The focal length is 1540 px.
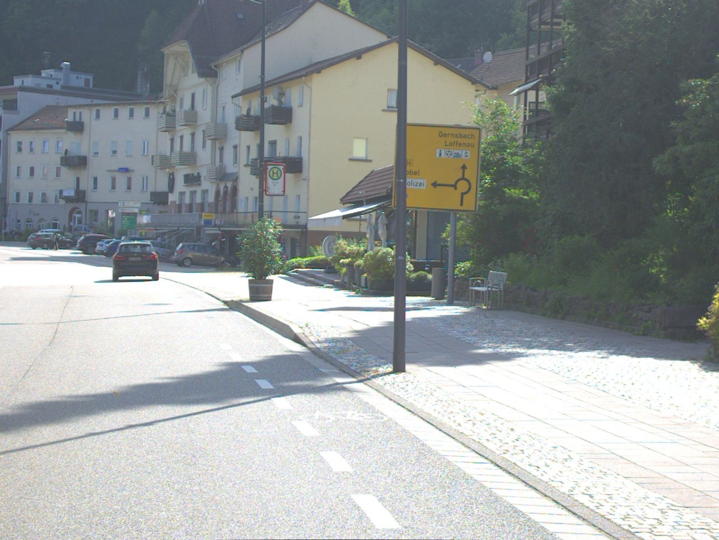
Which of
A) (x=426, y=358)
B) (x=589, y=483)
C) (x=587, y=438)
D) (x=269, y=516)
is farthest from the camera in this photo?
(x=426, y=358)

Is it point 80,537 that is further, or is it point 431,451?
point 431,451

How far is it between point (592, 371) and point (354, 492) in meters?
9.22

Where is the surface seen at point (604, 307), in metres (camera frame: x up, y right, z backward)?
(-0.67, 4.43, -27.88)

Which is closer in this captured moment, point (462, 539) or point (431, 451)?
point (462, 539)

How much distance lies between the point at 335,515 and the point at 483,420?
197 inches

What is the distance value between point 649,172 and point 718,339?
665cm

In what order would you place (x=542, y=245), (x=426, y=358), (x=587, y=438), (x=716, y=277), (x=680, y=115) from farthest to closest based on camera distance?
(x=542, y=245) → (x=680, y=115) → (x=716, y=277) → (x=426, y=358) → (x=587, y=438)

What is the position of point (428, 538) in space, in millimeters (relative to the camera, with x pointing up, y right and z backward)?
(-1401, 363, -8093)

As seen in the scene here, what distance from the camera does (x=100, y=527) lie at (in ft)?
27.2

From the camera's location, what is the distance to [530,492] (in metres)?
9.63

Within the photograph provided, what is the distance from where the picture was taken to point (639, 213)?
3374 cm

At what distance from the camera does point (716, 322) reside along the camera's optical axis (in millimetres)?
19772

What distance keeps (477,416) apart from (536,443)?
6.27ft

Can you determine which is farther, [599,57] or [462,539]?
[599,57]

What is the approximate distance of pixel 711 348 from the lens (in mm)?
21595

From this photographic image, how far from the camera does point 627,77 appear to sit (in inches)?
1169

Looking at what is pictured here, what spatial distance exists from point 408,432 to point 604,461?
1983 millimetres

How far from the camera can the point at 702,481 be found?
408 inches

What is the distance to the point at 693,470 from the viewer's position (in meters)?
10.9

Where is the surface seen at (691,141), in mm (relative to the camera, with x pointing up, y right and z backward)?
(2445, 6356, -29592)

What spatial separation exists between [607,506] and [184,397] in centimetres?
700

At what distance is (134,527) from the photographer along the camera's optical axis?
829 centimetres
